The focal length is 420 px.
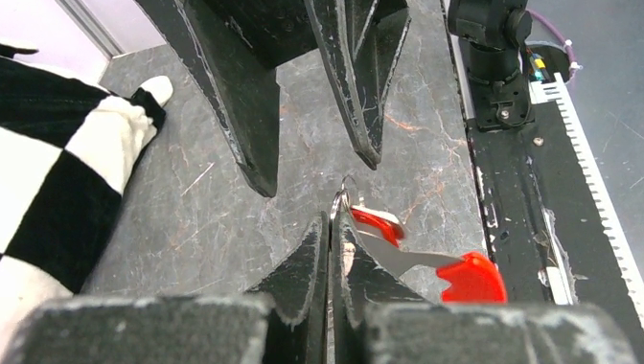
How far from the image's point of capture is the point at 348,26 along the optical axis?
5.94 inches

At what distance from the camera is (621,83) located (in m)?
0.496

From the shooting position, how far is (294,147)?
60.2 centimetres

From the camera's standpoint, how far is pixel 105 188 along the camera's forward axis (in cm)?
59.2

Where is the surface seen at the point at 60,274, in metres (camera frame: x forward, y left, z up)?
(0.507, 0.313, -0.111)

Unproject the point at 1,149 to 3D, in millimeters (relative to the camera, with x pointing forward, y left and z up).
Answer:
(494, 376, 38)

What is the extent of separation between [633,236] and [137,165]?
0.680 metres

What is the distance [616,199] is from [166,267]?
53.9 cm

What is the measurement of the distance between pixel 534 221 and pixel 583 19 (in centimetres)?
34.1

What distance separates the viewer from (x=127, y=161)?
2.088 feet

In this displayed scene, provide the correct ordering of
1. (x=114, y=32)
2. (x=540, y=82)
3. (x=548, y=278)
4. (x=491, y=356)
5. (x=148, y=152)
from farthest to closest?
(x=114, y=32), (x=148, y=152), (x=540, y=82), (x=548, y=278), (x=491, y=356)

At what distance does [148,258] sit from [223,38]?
1.554ft

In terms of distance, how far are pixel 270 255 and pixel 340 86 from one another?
15.82 inches

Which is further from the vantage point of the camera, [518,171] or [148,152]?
[148,152]

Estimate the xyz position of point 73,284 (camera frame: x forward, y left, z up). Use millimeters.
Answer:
(531, 312, -129)

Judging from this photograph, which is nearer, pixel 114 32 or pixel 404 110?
pixel 404 110

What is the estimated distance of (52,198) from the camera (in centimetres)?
51.6

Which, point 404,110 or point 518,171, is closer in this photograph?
point 518,171

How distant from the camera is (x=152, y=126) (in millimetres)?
694

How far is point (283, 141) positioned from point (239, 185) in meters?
0.092

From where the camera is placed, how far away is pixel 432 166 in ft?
1.693

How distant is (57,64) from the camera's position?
31.90 inches

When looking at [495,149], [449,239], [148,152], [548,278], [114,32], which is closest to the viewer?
[548,278]
